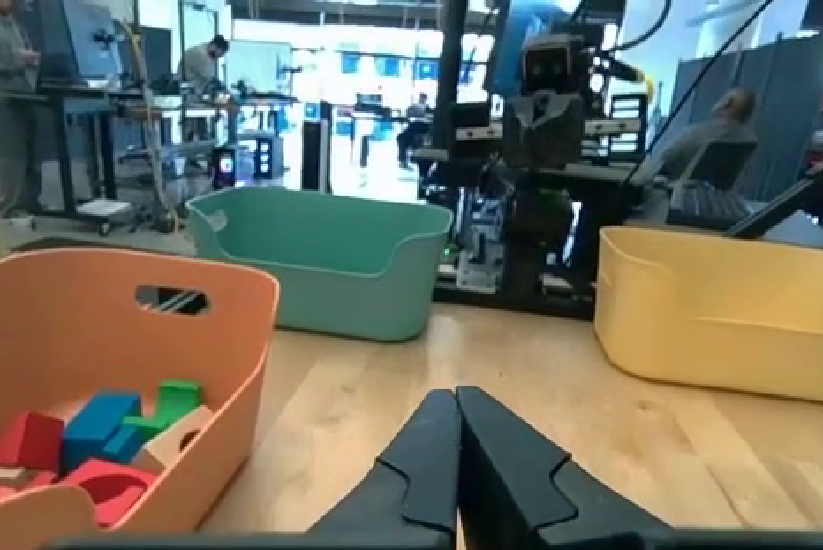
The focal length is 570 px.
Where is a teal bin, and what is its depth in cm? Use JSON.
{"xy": [348, 248], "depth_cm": 72.5}
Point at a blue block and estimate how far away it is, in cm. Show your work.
Position in the image: (113, 405)
Edge pixels: (62, 461), (129, 393)
Size in the image = √((129 - 62)² + (461 - 393)²) = 95 px
Actual size ≈ 6.3 cm
Distance = focal length × actual size / size in the image = 570 × 6.3 / 95 = 37.8 cm
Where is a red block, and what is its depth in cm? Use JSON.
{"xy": [27, 448], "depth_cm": 31.6}
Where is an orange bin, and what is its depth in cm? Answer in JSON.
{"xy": [27, 333], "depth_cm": 38.9}
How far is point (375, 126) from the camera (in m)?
4.565
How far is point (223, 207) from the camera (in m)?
0.679
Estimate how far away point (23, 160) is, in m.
3.863
